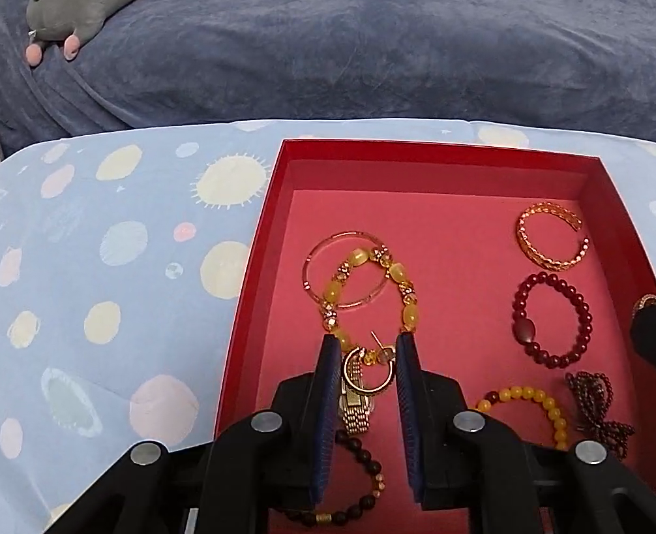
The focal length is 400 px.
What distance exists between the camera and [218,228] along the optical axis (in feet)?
0.977

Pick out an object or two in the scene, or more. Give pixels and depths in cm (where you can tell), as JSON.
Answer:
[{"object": "red tray", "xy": [261, 287], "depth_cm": 23.4}, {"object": "gold hoop earring", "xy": [366, 376]}]

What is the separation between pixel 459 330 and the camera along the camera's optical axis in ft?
0.769

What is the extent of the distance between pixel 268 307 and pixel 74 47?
87.9cm

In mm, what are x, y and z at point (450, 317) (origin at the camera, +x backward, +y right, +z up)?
(-240, 75, -32)

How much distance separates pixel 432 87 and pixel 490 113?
5.34 inches

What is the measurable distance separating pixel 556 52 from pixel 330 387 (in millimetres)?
819

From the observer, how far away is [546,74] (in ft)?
2.102

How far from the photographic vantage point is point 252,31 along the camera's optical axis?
66.9 centimetres

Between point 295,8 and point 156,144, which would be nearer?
point 156,144

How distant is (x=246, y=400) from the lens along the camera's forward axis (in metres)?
0.204

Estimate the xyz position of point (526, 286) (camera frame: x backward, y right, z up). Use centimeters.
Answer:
(-24.1, 13.0, -1.5)

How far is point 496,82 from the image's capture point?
667 mm

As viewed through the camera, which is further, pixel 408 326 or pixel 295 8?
pixel 295 8

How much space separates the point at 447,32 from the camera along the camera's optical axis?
2.075 ft

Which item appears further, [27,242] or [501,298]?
[27,242]

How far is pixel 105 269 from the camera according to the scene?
28.4cm

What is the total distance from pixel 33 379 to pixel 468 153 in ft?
1.183
